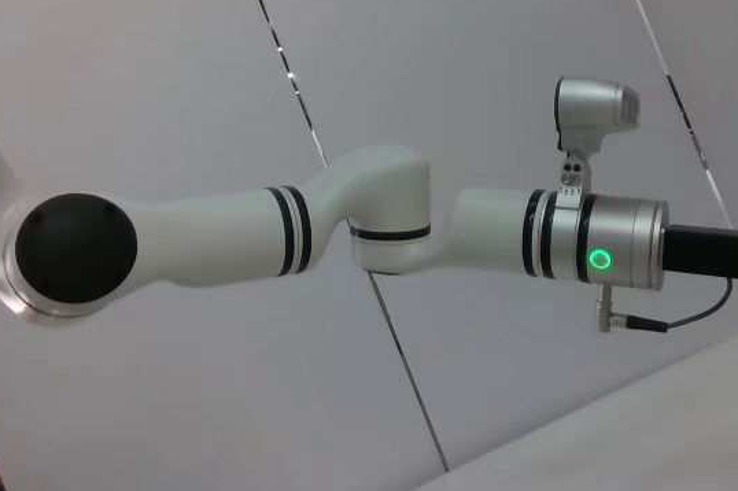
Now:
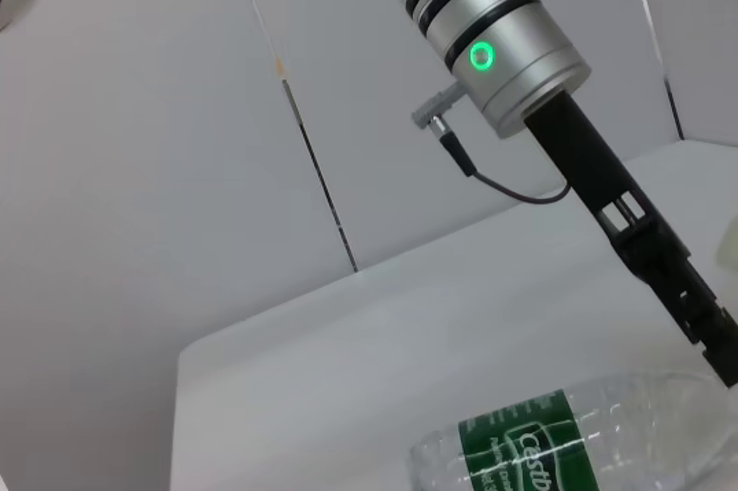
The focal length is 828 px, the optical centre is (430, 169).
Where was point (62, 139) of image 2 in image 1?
[166, 345]
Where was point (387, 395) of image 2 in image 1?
out of view
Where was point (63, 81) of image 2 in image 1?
[170, 290]
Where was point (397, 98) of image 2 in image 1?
[480, 289]
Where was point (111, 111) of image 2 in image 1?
[212, 316]
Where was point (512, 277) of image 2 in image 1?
[613, 472]
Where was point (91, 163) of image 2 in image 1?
[191, 368]
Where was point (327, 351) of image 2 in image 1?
out of view
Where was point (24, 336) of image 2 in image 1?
out of view
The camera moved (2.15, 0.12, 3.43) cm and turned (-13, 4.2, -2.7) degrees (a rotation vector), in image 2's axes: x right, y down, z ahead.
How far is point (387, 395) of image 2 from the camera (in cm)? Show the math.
Same point in image 1: out of view, so can't triangulate
Depth ≈ 59.2 cm
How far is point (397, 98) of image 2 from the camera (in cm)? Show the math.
Same point in image 1: (480, 289)
Lens distortion: small
Corrected for the turn = (480, 289) rotated by (13, -4.2, 2.7) degrees = (418, 101)
Parallax in x = 418 − 397 = 21 px
Pixels from centre = 418 − 430 = -12 px
Depth = (focal length × move right − pixels from centre × move ahead) ÷ parallax = (828 × 2.15 − (-12) × 3.43) ÷ 21 = (1780.2 − (-41.16)) ÷ 21 = 1821.36 ÷ 21 = 86.7 cm
